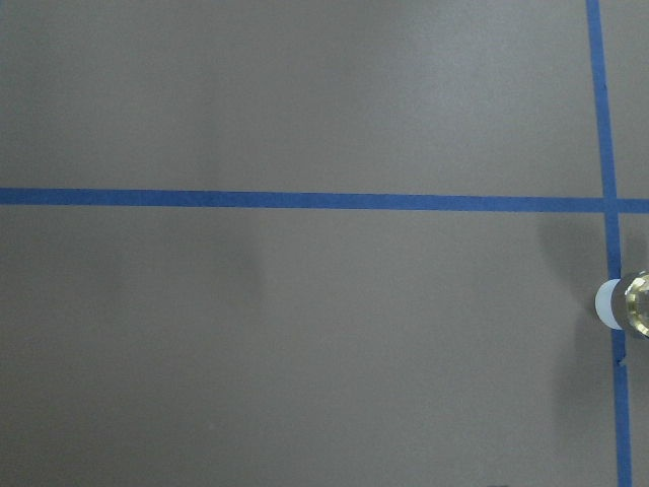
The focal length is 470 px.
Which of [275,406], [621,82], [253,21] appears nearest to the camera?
[275,406]

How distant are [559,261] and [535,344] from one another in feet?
0.188

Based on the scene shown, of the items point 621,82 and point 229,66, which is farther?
point 621,82

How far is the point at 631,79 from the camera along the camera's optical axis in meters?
0.329

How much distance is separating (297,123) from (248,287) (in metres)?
0.110

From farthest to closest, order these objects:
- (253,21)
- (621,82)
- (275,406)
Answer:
(621,82) → (253,21) → (275,406)

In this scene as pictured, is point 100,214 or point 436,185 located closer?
point 100,214

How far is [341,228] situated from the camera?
0.301 meters

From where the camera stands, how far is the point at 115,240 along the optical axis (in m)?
0.287

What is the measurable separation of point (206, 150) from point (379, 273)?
135 mm

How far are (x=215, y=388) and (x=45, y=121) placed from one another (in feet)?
0.639

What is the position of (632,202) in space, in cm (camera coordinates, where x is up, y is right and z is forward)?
(3.0, 21.0, 32.1)

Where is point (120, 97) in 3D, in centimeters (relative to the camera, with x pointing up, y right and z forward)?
(9.3, -12.8, 29.5)

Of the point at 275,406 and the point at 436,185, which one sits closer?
the point at 275,406

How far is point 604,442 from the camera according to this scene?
11.95 inches

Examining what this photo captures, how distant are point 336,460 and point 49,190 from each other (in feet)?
0.788

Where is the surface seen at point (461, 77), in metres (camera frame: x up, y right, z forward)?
(0.114, 0.093, 0.318)

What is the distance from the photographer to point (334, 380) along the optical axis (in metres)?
0.292

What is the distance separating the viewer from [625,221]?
31.9 centimetres

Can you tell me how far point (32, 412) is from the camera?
27.5cm

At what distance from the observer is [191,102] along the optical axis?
0.299 m

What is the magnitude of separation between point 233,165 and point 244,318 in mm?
96

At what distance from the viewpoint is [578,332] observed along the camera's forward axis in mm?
309
